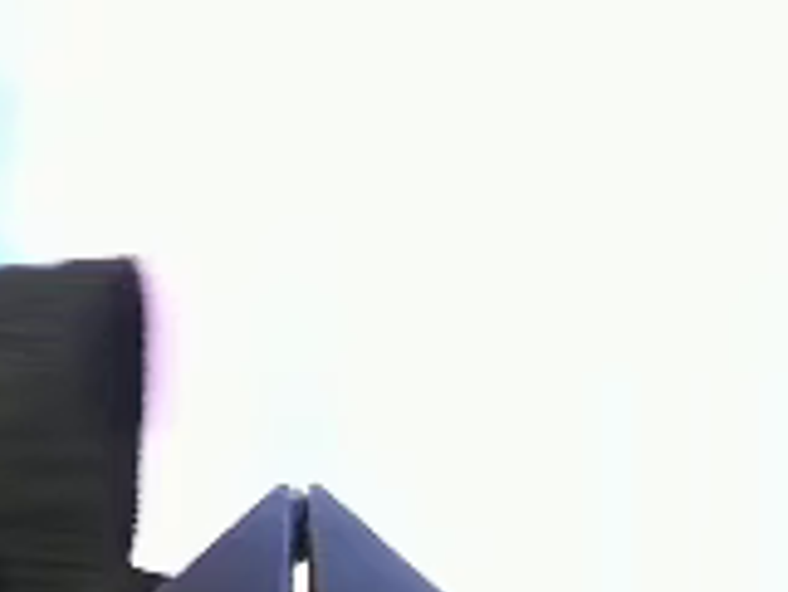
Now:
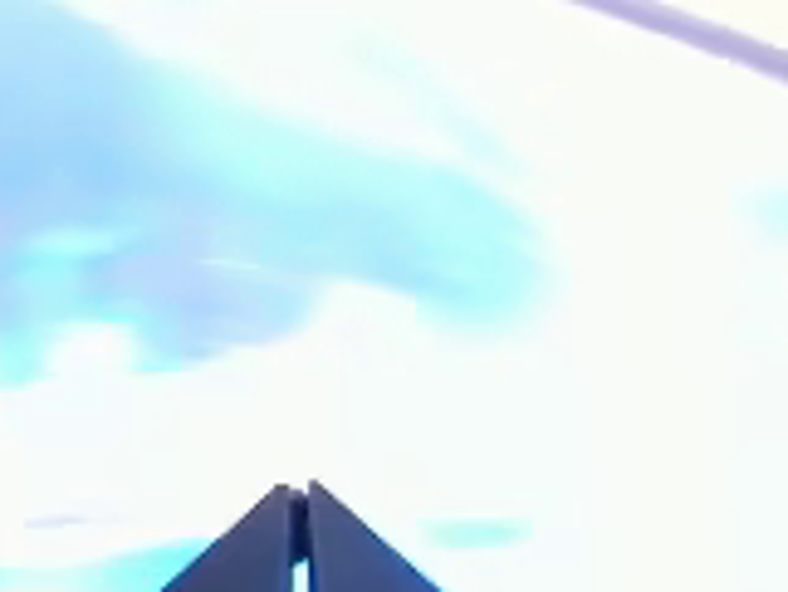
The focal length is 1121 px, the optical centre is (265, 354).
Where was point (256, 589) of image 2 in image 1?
on the gripper
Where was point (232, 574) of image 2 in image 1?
on the gripper
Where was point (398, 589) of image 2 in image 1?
on the gripper
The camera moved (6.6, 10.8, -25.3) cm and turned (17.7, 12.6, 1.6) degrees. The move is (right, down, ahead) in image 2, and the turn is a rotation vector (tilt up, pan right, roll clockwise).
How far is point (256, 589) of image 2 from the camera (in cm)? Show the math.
Match in image 1: it moves with the camera, so can't triangulate
Depth by eye ~ 12.8 cm
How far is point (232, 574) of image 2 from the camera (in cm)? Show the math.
Match in image 1: it moves with the camera, so can't triangulate
Depth by eye ~ 13.1 cm
